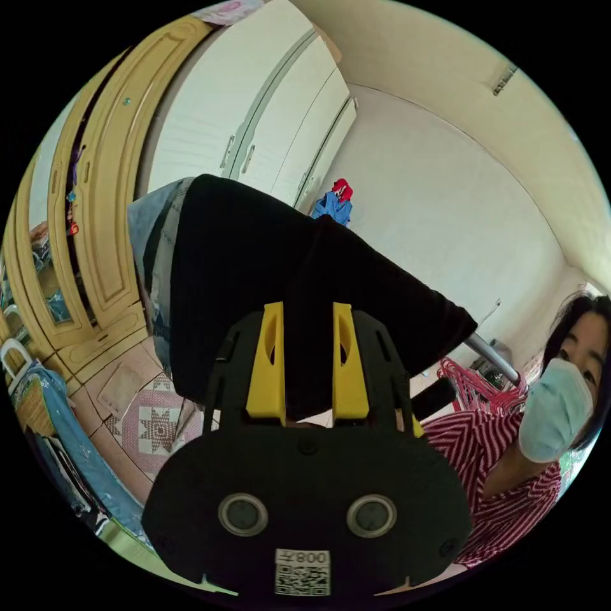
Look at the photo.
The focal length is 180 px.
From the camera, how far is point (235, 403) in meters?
Its depth is about 0.064 metres.
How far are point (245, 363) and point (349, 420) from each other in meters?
About 0.053 metres, straight-line.
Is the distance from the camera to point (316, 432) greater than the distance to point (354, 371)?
No
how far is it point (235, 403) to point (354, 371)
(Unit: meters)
0.054 metres
